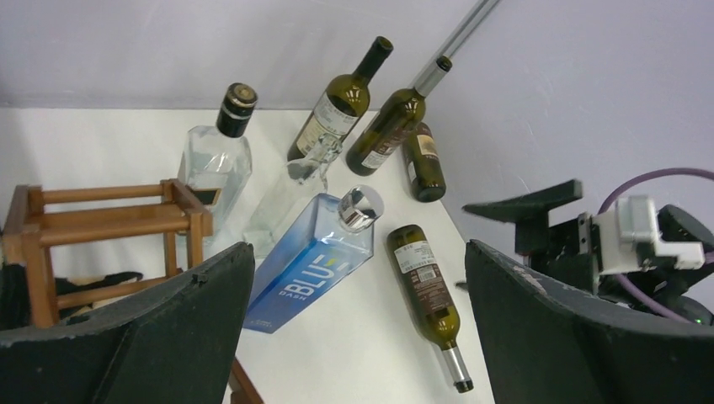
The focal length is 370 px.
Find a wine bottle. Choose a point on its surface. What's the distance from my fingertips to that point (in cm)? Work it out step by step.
Where the fingertips would meet: at (358, 248), depth ≈ 14.9 cm
Wine bottle: at (402, 111), depth ≈ 65.2 cm
Ahead = object depth - fingertip depth = 65.2 - 14.9 = 50.3 cm
Right of the fingertips ≈ 7.4 cm
Down from the fingertips ≈ -18.3 cm
Distance = √(ahead² + right² + down²) = √(50.3² + 7.4² + (-18.3)²) = 54.0 cm
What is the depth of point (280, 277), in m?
0.369
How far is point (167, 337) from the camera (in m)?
0.083
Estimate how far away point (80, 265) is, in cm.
44.1
